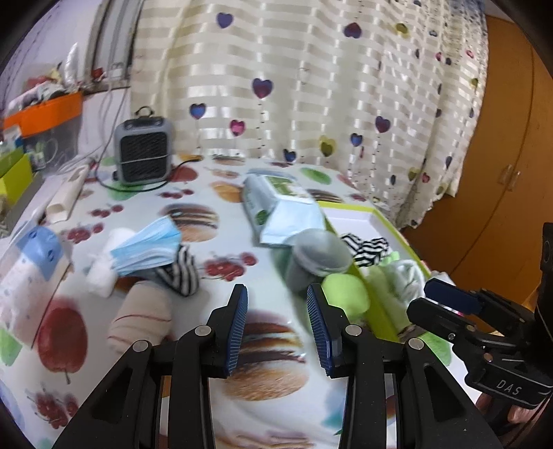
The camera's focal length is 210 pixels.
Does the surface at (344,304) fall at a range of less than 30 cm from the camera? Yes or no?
Yes.

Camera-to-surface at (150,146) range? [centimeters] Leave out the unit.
31.2

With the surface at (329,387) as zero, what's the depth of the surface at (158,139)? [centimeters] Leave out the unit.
14.8

